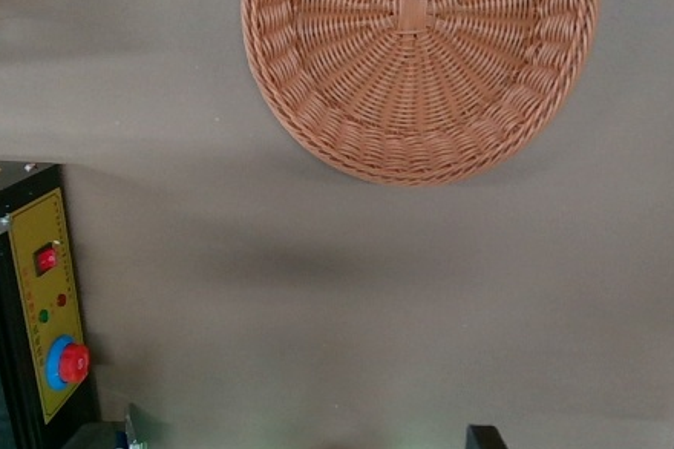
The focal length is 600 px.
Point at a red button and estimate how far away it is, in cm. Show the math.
Location: (75, 359)
Opposite edges: (74, 344), (74, 382)
Size in the image = 382 - 344 = 38 px
True size ≈ 4.0 cm
Depth = focal length * true size / size in the image = 600 * 4.0 / 38 = 63.2 cm
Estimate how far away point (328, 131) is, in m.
0.554
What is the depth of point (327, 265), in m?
0.636
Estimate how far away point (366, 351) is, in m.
0.670
